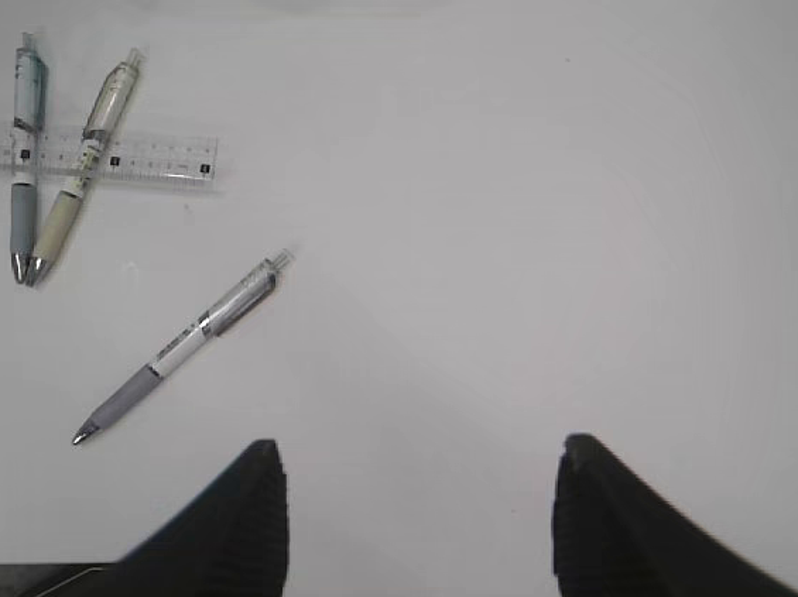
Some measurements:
> Aligning with the grey pen at pixel (x=30, y=83). Lateral correction? Vertical correction in centimeters? Answer in JSON. Use signs: + is right and down.
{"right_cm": -21.3, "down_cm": -2.7}
> How far across, left or right, is the ruler at pixel (x=143, y=158) from the jaws in centimeters? Answer in JSON. Positive means right.
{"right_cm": -14.8}
> How far does the hand have to reach forward to get level with the ruler at pixel (x=143, y=158) in centimeters? Answer in JSON.
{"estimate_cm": 29.7}
